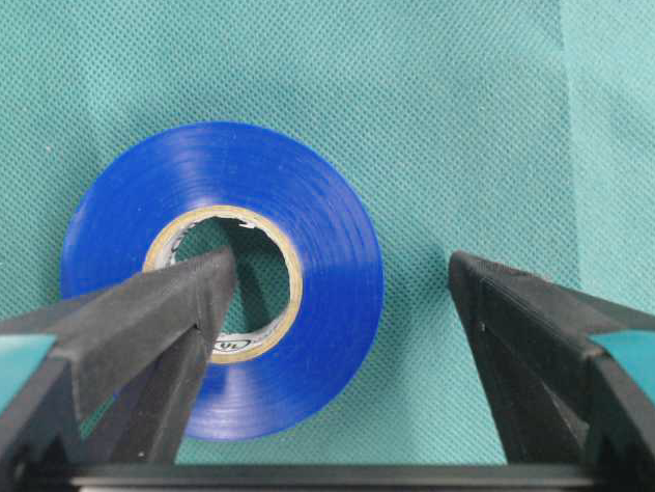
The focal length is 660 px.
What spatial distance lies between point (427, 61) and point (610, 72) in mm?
45

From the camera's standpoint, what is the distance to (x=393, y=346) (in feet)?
0.552

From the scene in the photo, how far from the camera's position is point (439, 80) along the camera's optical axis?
161 mm

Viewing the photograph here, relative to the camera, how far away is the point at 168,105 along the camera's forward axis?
16.1 cm

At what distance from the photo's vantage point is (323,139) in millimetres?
162

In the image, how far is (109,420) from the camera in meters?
0.129

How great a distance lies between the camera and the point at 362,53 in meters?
0.160

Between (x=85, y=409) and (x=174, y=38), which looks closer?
(x=85, y=409)

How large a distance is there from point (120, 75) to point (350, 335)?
84 mm

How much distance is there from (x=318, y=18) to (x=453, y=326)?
8.3 centimetres

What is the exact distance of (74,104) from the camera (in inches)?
6.35

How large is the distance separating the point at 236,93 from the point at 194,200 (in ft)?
0.105

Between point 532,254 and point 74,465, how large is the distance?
117 mm

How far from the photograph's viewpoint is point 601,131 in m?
0.162

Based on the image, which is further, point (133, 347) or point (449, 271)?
point (449, 271)

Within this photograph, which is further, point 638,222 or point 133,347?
point 638,222

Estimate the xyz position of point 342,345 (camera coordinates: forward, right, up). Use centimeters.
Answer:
(14.9, 0.3, -2.2)

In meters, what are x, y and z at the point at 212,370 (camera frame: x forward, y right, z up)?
(0.150, -0.026, -0.028)

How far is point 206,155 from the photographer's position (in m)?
0.145

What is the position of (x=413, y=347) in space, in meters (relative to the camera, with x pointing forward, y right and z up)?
(0.168, 0.022, -0.026)

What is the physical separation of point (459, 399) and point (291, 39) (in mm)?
100
